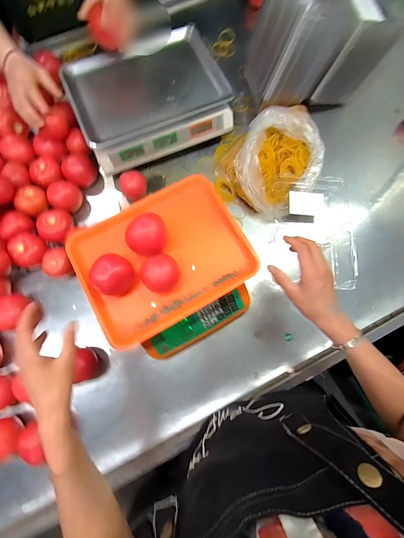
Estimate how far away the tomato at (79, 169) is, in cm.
58.9
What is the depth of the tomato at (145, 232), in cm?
43.9
